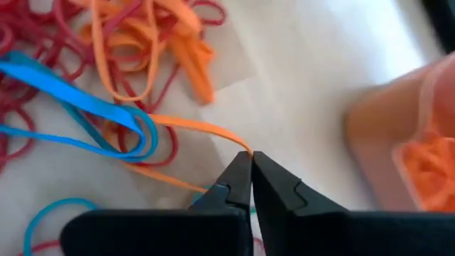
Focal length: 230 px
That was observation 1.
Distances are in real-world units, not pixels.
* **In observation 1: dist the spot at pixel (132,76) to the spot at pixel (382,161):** 157 mm
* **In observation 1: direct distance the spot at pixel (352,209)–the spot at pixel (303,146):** 64 mm
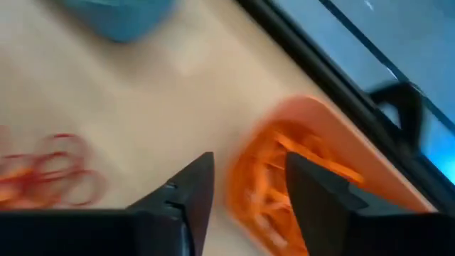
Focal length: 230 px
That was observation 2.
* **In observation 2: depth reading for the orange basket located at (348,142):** 195 mm
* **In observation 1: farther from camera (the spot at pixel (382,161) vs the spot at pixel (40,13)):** the spot at pixel (382,161)
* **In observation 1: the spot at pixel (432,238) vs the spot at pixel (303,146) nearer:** the spot at pixel (432,238)
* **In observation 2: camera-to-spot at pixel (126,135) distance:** 190 mm
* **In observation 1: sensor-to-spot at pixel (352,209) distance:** 171 mm
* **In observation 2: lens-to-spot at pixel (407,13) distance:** 1475 mm
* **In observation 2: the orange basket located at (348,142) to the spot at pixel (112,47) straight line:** 221 mm
